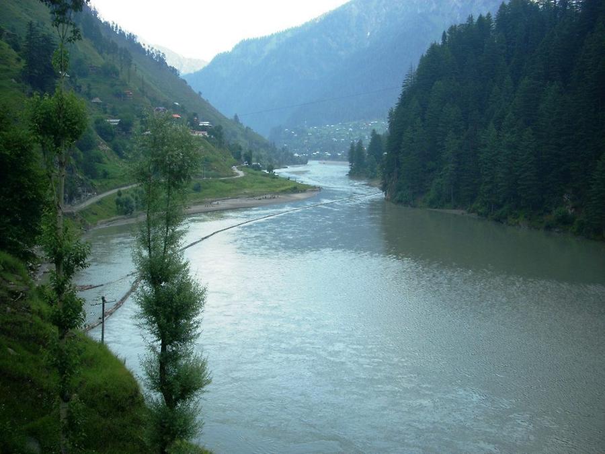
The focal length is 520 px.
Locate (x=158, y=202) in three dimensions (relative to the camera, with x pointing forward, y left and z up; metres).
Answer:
(22.38, 6.21, 1.07)

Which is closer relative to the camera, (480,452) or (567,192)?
(480,452)

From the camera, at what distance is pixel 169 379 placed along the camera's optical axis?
21672 millimetres

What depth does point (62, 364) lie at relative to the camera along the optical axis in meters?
16.1

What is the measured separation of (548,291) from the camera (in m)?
48.6

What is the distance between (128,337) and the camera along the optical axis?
36656mm

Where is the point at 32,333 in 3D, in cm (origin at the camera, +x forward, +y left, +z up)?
(2523, 1311, -516)

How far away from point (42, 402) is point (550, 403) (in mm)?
25470

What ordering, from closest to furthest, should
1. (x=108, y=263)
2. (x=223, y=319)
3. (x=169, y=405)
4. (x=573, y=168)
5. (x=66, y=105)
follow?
1. (x=66, y=105)
2. (x=169, y=405)
3. (x=223, y=319)
4. (x=108, y=263)
5. (x=573, y=168)

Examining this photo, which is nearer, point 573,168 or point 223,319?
point 223,319

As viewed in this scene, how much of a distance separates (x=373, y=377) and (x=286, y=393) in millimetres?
5528

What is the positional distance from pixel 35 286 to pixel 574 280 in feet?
159

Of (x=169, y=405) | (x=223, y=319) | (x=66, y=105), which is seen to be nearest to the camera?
(x=66, y=105)

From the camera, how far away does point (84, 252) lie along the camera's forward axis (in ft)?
53.2

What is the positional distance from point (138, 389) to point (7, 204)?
18.9 metres

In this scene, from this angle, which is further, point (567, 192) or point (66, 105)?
point (567, 192)

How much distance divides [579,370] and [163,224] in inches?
1056

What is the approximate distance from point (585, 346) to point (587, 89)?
57718mm

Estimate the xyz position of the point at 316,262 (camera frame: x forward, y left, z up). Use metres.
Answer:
(60.41, -1.60, -4.14)

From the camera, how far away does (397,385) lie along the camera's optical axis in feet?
99.8

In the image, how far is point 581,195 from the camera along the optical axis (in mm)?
75750

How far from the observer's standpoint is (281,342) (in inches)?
1432

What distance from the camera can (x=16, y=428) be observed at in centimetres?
1798
